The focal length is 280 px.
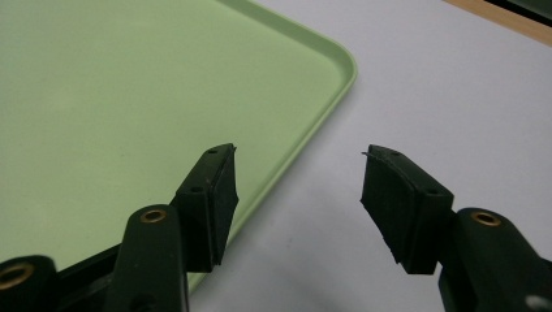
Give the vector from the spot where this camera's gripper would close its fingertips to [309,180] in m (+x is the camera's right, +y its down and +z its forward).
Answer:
(0.012, 0.009, 0.063)

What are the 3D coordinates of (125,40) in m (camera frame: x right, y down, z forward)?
(-0.116, -0.089, 0.218)

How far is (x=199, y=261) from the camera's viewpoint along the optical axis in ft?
0.250

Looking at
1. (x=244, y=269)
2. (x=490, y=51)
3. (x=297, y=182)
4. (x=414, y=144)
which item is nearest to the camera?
(x=244, y=269)

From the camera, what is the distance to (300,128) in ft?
0.628

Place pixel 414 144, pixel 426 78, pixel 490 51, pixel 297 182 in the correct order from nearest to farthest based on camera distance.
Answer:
pixel 297 182 → pixel 414 144 → pixel 426 78 → pixel 490 51

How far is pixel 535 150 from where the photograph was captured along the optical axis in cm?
21.0

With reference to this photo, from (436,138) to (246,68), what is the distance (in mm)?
150

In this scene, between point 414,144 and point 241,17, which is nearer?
point 414,144

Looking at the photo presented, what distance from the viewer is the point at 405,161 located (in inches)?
3.44

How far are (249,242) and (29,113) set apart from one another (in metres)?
0.160

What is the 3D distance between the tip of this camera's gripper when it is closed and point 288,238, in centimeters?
5.7

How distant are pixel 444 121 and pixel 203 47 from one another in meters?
0.195

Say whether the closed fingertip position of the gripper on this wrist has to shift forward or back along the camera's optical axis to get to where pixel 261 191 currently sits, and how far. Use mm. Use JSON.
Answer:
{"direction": "forward", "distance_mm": 52}

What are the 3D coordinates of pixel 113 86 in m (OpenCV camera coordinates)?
(-0.112, -0.048, 0.194)

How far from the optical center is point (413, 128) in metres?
0.207

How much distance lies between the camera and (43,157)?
0.531 ft

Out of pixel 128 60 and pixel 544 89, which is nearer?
pixel 128 60

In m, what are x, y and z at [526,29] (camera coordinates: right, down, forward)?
(0.265, -0.134, 0.298)

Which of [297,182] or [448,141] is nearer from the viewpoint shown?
[297,182]

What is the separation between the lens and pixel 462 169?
0.192 m

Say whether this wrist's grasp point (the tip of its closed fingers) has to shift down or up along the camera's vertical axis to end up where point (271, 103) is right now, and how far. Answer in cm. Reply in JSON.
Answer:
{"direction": "up", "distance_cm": 4.4}

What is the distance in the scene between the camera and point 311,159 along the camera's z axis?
0.601ft

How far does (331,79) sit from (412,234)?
0.537 feet

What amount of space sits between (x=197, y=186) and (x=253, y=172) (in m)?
0.096

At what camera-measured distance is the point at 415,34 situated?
0.886 feet

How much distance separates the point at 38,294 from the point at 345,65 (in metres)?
0.220
